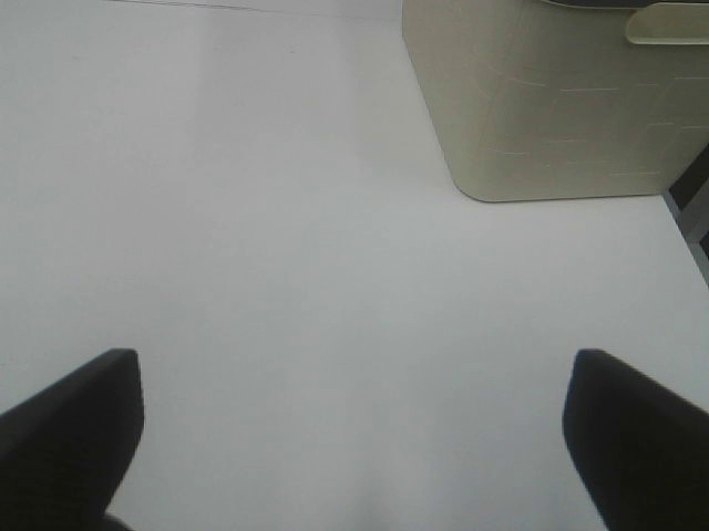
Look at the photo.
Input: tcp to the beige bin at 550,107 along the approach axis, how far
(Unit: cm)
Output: 31.2
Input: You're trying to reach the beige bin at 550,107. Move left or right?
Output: right
